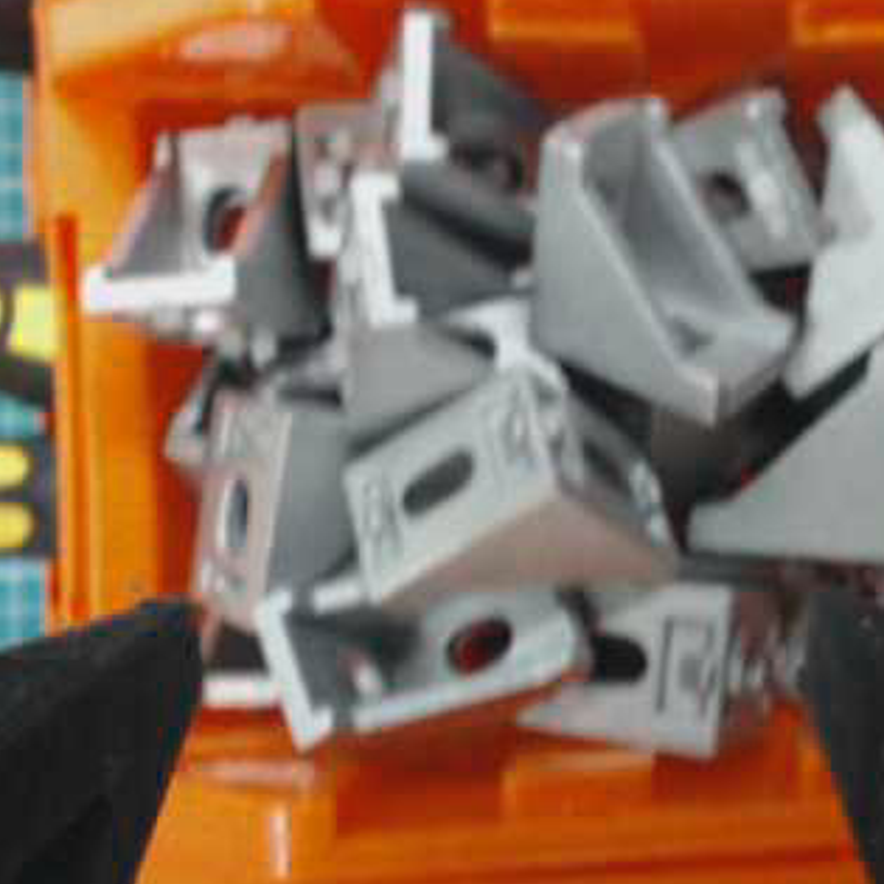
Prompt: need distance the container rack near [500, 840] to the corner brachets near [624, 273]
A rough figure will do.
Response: 3 inches.

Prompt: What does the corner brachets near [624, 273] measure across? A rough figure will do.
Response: 1 inch.

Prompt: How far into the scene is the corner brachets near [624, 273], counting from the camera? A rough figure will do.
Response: 9 inches.

